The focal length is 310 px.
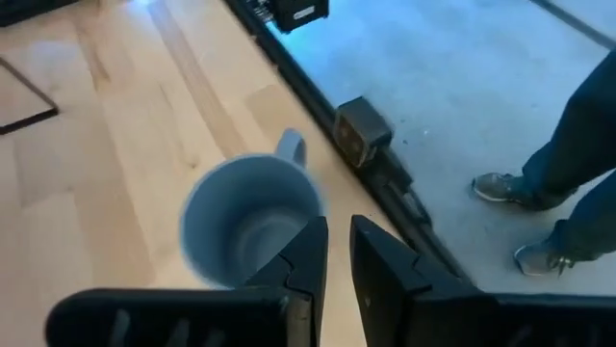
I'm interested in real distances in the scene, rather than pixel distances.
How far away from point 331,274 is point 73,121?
0.324 meters

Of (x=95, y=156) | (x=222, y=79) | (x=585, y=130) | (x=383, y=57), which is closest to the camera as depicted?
(x=95, y=156)

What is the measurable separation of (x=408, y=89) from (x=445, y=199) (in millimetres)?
506

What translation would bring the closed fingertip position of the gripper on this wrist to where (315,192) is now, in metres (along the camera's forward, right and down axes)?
(0.078, -0.007, -0.010)

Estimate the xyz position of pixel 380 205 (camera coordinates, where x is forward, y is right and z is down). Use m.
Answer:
(0.277, 0.062, 0.026)

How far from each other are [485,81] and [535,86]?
0.197 m

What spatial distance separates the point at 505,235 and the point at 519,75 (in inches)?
28.84

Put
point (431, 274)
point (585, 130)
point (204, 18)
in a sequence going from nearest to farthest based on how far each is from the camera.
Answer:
point (431, 274) < point (204, 18) < point (585, 130)

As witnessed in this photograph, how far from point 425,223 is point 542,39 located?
162.2 cm

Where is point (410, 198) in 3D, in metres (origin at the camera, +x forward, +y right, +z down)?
(0.270, 0.087, 0.018)

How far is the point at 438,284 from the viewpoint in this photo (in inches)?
2.40

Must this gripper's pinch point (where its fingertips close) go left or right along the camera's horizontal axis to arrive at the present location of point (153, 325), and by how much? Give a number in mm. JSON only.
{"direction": "left", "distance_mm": 28}

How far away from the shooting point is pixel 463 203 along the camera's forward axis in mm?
1072

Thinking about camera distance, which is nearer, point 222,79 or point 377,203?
point 377,203

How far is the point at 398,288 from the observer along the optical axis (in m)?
0.062

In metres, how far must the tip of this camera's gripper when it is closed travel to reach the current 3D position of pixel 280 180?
0.114

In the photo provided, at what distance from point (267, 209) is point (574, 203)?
1227 millimetres

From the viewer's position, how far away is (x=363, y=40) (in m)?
1.465

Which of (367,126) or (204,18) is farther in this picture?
(204,18)

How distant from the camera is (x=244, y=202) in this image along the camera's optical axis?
23.3 cm

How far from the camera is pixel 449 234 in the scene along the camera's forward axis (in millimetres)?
1028

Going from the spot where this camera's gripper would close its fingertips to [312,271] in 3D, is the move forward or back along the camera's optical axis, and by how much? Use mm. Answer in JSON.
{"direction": "back", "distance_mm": 43}

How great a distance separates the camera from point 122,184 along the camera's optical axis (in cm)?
30.0

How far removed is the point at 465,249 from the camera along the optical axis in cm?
100.3

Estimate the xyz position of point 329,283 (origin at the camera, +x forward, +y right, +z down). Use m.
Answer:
(0.248, 0.015, 0.085)

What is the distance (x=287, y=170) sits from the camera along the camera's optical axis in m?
0.204
